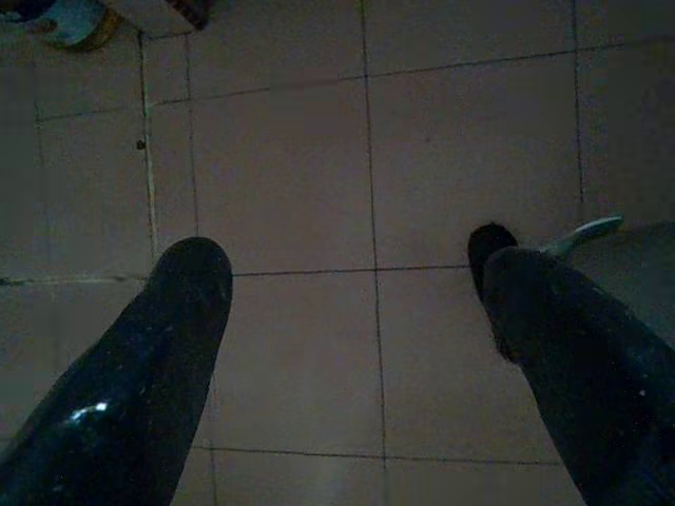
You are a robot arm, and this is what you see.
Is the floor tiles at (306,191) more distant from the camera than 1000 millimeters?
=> nope
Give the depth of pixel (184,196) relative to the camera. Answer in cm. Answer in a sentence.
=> Seen from the camera, pixel (184,196) lies at a depth of 68.3 centimeters.
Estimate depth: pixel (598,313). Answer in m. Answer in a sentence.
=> In camera coordinates, pixel (598,313) has a depth of 0.068 meters.
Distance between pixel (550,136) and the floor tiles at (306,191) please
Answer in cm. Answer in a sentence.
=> In the real scene, pixel (550,136) and the floor tiles at (306,191) are separated by 34.9 centimeters, point to point.
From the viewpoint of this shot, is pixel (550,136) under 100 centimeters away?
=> yep
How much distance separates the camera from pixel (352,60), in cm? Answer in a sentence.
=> Pixel (352,60) appears at a camera distance of 62.0 centimeters.
